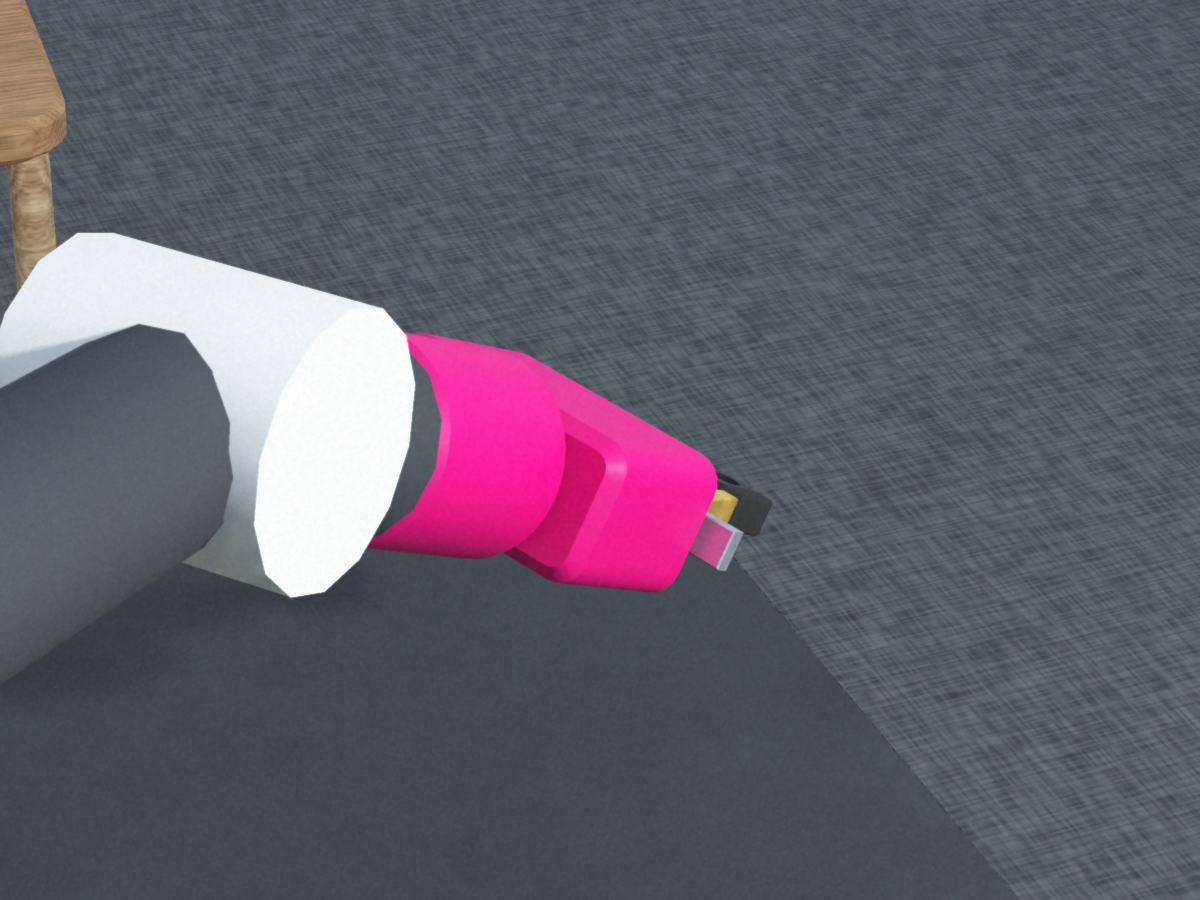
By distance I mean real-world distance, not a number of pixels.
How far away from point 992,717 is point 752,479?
0.36 metres

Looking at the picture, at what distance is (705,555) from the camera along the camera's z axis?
1143mm

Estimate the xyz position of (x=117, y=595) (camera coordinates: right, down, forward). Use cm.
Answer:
(-11.6, 3.5, 90.8)

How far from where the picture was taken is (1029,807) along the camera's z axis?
260.2 cm

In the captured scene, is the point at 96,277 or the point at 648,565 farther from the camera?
the point at 648,565

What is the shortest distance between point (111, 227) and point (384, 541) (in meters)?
2.30

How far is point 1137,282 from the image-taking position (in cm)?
324.4

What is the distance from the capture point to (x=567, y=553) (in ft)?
3.59

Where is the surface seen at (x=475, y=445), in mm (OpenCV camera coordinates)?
(-35, -1, 1054)

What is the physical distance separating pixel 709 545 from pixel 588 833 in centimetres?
16.0

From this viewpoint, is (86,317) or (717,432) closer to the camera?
(86,317)

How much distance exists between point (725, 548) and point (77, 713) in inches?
11.44

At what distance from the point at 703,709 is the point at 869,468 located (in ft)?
5.47

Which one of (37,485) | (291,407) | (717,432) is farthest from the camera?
(717,432)

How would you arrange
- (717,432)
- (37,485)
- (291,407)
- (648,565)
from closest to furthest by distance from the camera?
(37,485) → (291,407) → (648,565) → (717,432)

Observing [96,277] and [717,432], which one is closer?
[96,277]

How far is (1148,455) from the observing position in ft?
9.85

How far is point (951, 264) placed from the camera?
128.70 inches

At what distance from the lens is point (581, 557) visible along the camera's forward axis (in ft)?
3.60

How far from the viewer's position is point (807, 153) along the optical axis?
344.8 cm

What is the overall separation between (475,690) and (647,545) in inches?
8.96

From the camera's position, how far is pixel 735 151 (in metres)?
3.45

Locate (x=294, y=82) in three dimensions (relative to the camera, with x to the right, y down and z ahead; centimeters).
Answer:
(-28.9, -34.7, 356.5)
